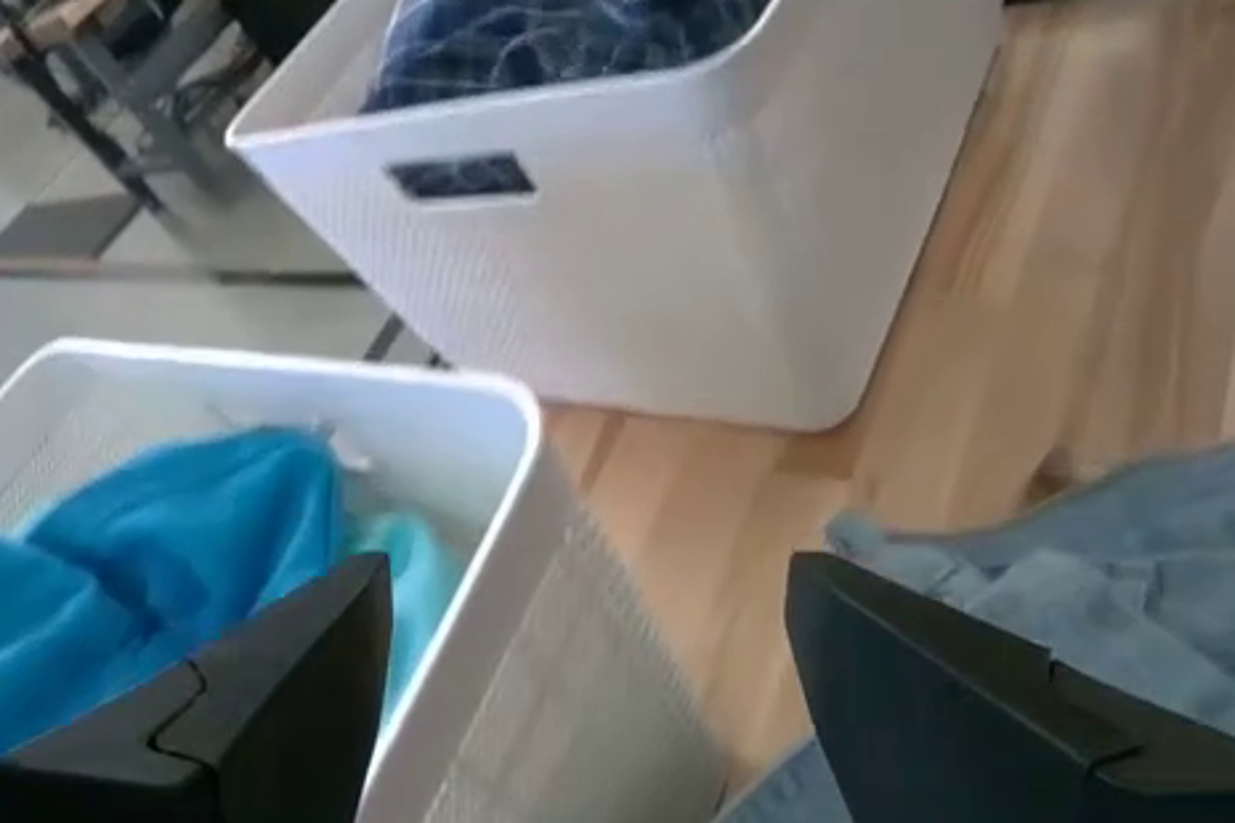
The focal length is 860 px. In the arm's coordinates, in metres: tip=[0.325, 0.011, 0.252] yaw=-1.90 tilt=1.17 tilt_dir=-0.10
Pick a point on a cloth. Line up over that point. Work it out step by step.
Cloth: at (203, 529)
Spot straight below the gripper: below the image
Error right in the image: about -0.160 m
Error up in the image: about 0.109 m
Image right, in the arm's axes = (cos(yaw), sin(yaw)) = (cos(-1.90), sin(-1.90)) = (-0.323, -0.946)
Image up, in the arm's axes = (-sin(yaw), cos(yaw)) = (0.946, -0.323)
Move = error right * image right + error up * image up = -0.160 * (-0.323, -0.946) + 0.109 * (0.946, -0.323) = (0.155, 0.116) m
Target = tip + move = (0.325, 0.011) + (0.155, 0.116) = (0.480, 0.127) m
Distance to move = sqrt(0.155^2 + 0.116^2) = 0.194 m
Lined up before the move (within 0.02 m)? 0.194 >= 0.02, so no
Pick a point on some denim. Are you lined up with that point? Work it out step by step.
Denim: at (1183, 574)
Spot straight below the gripper: below the image
Error right in the image: about 0.121 m
Error up in the image: about 0.108 m
Image right, in the arm's axes = (cos(yaw), sin(yaw)) = (cos(-1.90), sin(-1.90)) = (-0.323, -0.946)
Image up, in the arm's axes = (-sin(yaw), cos(yaw)) = (0.946, -0.323)
Move = error right * image right + error up * image up = 0.121 * (-0.323, -0.946) + 0.108 * (0.946, -0.323) = (0.063, -0.149) m
Target = tip + move = (0.325, 0.011) + (0.063, -0.149) = (0.388, -0.138) m
Distance to move = sqrt(0.063^2 + (-0.149)^2) = 0.162 m
Lined up (within 0.02 m)? 0.162 >= 0.02, so no
